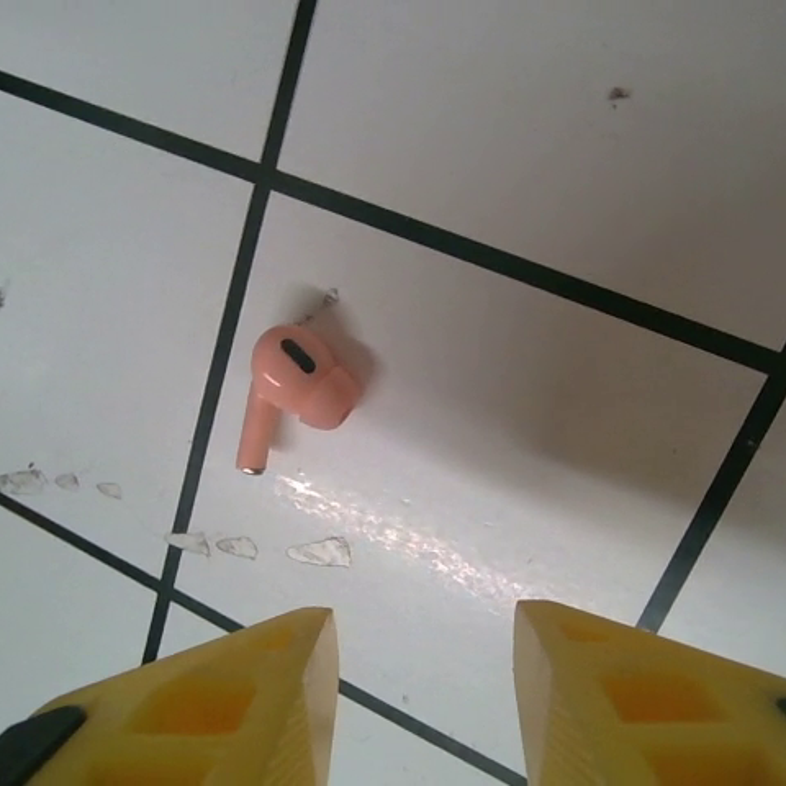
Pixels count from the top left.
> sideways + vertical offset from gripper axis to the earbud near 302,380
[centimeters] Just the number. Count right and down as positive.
(-2.1, -2.4)
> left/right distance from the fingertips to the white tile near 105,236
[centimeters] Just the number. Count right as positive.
-6.8
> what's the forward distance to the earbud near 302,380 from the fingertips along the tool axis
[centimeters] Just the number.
3.6
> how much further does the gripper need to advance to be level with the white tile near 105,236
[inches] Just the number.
2.9
